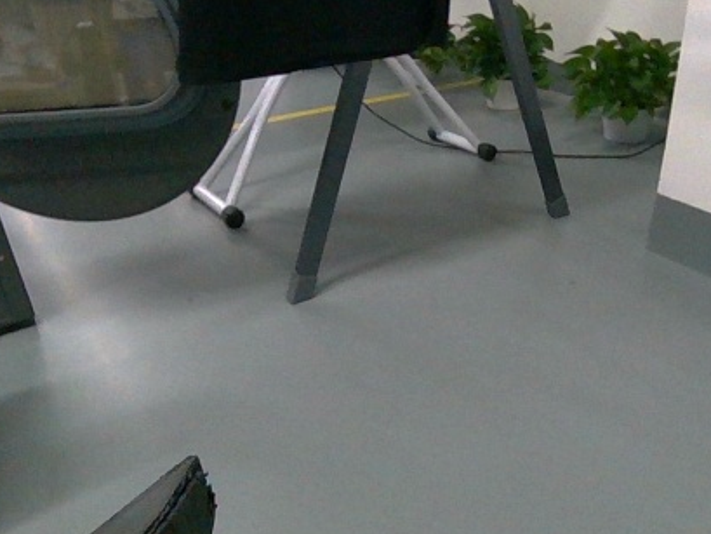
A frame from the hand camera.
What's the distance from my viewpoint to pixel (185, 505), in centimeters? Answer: 9.0 centimeters or so.
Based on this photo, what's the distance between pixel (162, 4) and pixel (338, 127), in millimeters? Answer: 334 millimeters
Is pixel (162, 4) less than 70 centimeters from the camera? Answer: no
